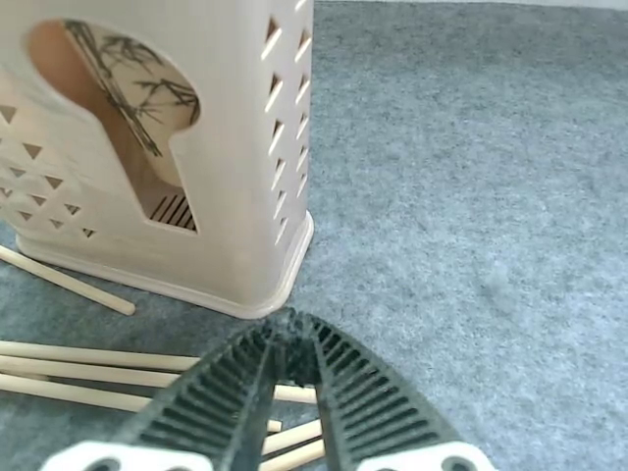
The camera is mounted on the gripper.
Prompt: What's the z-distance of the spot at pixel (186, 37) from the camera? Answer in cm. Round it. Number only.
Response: 10

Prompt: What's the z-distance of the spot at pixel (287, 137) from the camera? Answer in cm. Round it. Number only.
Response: 15

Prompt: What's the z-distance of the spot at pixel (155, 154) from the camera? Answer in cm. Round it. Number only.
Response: 14

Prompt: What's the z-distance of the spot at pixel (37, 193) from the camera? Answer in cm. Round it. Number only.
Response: 17

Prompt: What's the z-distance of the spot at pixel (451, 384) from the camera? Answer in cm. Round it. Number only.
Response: 19

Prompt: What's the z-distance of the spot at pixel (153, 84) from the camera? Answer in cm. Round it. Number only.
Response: 12

